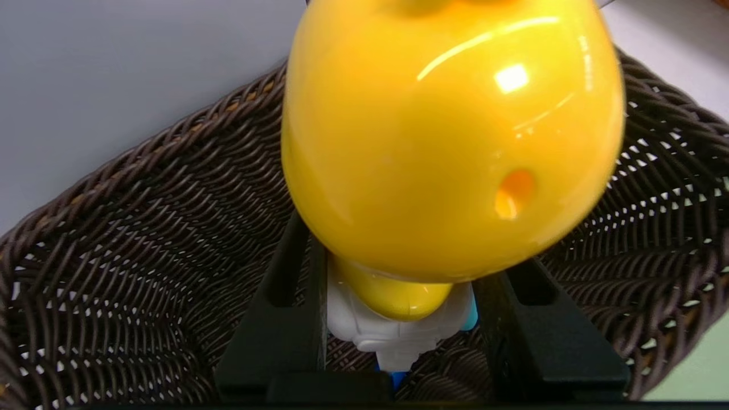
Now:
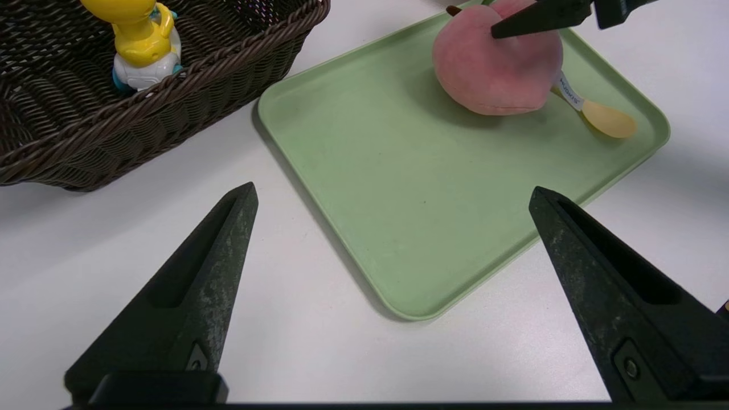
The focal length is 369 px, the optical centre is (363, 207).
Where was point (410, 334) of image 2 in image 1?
out of view
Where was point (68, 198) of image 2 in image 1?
out of view
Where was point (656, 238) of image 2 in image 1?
out of view
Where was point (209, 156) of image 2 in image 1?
out of view
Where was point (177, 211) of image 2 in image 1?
out of view
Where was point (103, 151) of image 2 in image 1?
out of view
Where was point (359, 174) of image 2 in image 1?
out of view
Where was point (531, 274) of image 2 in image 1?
out of view
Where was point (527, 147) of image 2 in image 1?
out of view
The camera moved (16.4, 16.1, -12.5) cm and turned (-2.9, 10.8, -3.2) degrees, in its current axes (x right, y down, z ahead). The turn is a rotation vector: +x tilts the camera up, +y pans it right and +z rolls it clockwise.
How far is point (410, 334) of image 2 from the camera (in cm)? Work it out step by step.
Same point in image 1: out of view, so can't triangulate
Depth ~ 29.7 cm
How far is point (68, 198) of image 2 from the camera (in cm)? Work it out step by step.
Same point in image 1: out of view, so can't triangulate
Depth ~ 31.7 cm
